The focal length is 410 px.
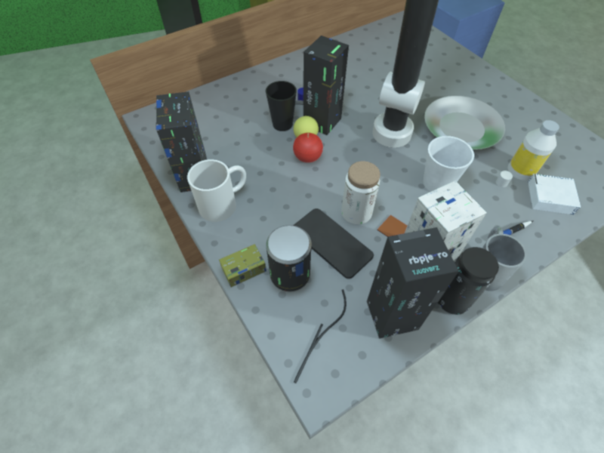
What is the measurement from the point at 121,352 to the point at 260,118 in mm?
1001

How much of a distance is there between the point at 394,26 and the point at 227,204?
0.82 metres

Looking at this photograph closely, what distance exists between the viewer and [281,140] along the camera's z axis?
37.22 inches

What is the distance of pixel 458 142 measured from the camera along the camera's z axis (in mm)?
820

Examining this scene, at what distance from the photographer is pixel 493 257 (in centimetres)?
61.5

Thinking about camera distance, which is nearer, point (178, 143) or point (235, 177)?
point (178, 143)

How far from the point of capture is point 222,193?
75.7 cm

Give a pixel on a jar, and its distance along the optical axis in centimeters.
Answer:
[469, 280], 61.1 centimeters

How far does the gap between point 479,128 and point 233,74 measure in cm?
63.8

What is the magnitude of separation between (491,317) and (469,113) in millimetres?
866

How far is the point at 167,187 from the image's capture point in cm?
86.6

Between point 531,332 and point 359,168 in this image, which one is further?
point 531,332

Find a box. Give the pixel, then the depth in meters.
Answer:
[325, 81], 0.841 meters

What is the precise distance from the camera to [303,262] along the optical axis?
25.75 inches

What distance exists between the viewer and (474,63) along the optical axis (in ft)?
3.66

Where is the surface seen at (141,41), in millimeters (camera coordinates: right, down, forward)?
(-998, -1149, 2531)

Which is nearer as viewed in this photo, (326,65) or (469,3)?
(326,65)

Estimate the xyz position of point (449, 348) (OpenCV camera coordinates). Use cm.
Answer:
(52.8, 43.6, 145.6)

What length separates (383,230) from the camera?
0.80 meters

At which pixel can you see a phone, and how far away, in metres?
(335, 244), 0.777 metres
